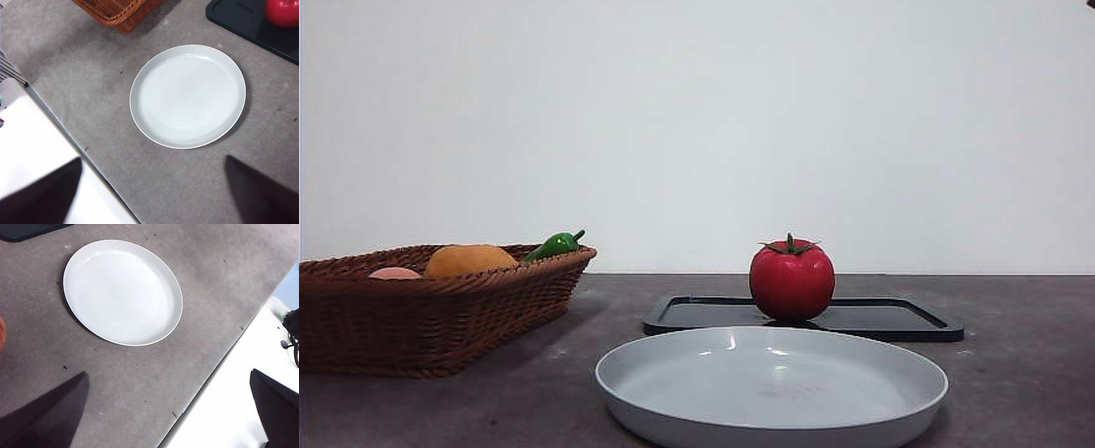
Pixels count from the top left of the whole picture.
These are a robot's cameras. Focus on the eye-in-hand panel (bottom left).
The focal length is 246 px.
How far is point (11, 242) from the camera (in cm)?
34.9
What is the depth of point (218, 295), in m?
0.50
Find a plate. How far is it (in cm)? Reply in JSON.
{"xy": [123, 292], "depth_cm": 39.4}
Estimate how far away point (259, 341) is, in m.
0.49
